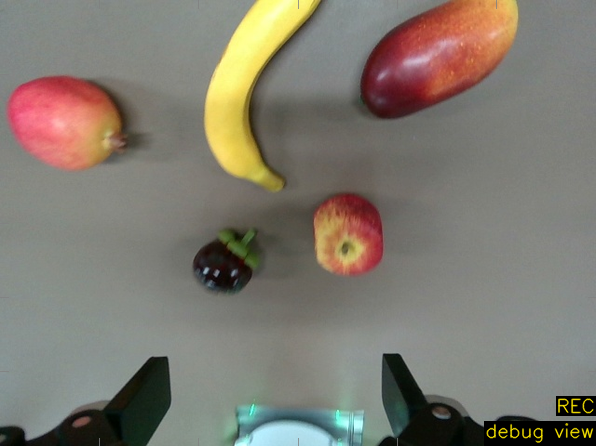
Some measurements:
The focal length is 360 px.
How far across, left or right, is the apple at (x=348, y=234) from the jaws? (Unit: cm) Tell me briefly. Just about 5.1 centimeters right.
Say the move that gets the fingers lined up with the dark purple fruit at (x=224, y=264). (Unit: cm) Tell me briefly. 6.7 centimeters left and 0.8 centimeters up, then it's aligned.
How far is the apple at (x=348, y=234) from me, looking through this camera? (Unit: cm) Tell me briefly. Looks like 31.8 centimeters.
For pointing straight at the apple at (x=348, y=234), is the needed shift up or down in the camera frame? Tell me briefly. Up, in the camera frame.
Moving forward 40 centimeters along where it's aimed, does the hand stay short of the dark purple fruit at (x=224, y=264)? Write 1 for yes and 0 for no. 0
